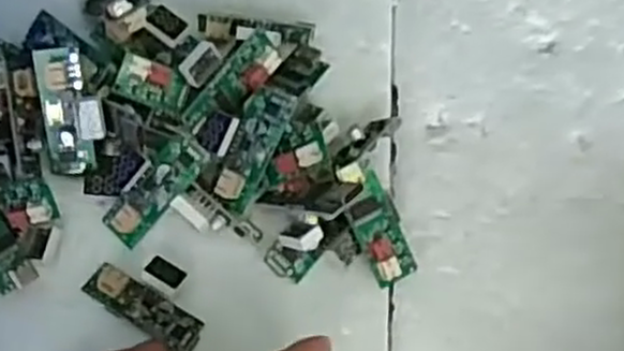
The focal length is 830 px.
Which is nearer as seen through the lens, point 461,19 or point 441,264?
point 441,264

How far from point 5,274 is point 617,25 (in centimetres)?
22.5

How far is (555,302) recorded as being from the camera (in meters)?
0.274

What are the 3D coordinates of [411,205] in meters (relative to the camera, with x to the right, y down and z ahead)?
(0.032, 0.011, 0.284)

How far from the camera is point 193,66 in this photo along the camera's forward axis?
0.867 feet

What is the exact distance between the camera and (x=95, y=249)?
26.0cm

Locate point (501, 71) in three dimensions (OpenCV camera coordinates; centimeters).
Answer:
(6.3, -3.5, 30.7)

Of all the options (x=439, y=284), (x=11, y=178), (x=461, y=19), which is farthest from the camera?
(x=461, y=19)

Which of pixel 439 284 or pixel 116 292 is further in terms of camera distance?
pixel 439 284

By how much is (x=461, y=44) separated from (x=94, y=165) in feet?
0.444

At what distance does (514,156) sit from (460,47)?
0.043m

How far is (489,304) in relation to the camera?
274 mm

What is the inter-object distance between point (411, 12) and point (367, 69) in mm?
29

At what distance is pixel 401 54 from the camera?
0.307 meters

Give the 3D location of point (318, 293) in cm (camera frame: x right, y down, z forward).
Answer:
(0.2, 3.8, 26.4)

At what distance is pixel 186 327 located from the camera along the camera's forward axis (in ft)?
0.825

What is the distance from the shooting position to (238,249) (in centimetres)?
26.7

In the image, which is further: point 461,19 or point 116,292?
point 461,19

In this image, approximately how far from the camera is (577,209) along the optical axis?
28.9 cm

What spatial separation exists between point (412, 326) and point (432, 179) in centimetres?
5.0

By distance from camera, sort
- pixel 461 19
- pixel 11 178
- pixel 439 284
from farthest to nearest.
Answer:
pixel 461 19
pixel 439 284
pixel 11 178

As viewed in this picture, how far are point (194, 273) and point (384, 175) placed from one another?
73 mm

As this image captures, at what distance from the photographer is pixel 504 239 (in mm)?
282
